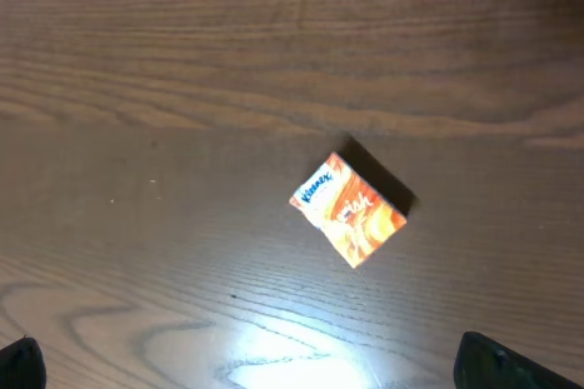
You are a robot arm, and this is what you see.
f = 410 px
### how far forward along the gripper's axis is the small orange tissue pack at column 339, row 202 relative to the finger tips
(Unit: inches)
8.0 inches

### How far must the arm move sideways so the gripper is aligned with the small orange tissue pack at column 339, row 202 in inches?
right by 2.7 inches

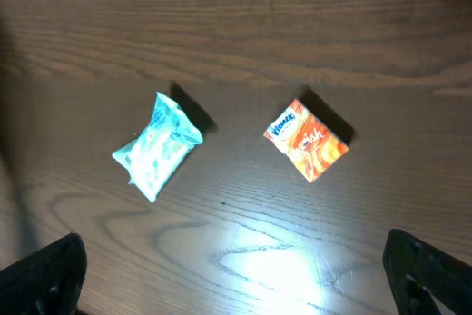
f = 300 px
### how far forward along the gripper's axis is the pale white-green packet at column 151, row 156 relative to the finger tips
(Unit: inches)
10.2 inches

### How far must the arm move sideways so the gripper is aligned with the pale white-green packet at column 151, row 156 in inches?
left by 3.9 inches

